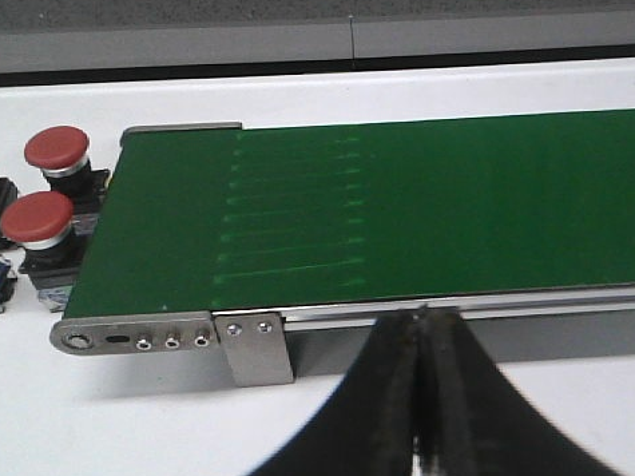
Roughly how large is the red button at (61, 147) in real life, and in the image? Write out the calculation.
Physical size ≈ 3.7 cm
Edges: (26, 147), (87, 147)
Apparent size = 87 - 26 = 61 px
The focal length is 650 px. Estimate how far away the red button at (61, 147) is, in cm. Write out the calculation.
Distance from the camera = focal length × physical size / apparent size = 650 × 3.7 / 61 = 39.4 cm
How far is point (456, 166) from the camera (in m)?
0.42
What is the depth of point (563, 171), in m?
0.41
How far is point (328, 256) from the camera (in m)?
0.36
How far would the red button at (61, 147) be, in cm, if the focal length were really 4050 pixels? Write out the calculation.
Distance from the camera = focal length × physical size / apparent size = 4050 × 3.7 / 61 = 245.7 cm
